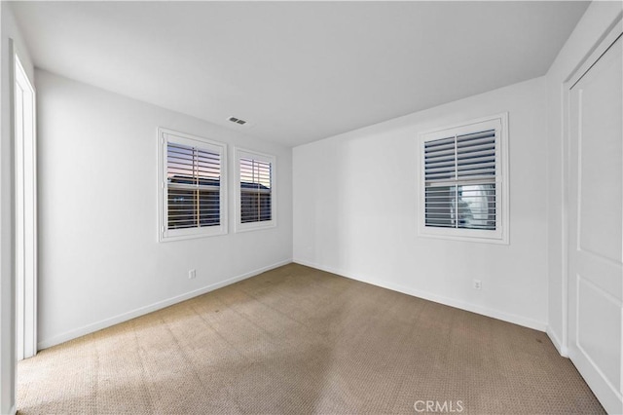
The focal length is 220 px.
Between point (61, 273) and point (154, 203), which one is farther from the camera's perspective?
point (154, 203)

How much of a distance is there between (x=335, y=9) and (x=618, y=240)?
7.51 ft

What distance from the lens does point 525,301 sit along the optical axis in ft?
7.73

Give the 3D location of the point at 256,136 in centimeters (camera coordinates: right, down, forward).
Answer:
(-103, -132, 410)

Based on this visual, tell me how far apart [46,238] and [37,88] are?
141cm

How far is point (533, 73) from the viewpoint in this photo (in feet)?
7.25

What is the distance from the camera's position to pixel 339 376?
1.70m

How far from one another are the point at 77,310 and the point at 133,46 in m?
2.60

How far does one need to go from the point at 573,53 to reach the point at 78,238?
4733mm

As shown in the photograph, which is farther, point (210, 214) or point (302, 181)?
point (302, 181)

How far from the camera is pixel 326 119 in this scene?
3373 mm

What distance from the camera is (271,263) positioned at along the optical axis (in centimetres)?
443

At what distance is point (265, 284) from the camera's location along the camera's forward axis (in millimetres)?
3635

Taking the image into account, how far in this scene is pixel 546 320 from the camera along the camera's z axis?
224 cm

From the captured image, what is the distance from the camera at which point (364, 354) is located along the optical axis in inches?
77.2

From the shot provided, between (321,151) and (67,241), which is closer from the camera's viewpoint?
(67,241)

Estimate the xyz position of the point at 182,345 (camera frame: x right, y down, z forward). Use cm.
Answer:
(-125, 133, 212)

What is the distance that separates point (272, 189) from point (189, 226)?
69.2 inches

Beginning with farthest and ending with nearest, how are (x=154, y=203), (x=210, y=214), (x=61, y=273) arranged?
(x=210, y=214) > (x=154, y=203) > (x=61, y=273)

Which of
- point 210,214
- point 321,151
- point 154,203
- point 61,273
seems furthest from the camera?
point 321,151

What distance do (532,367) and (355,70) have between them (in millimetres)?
2982

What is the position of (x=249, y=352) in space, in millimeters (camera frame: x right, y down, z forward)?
(-566, 1323, 2004)

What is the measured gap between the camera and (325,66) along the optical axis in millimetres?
2084
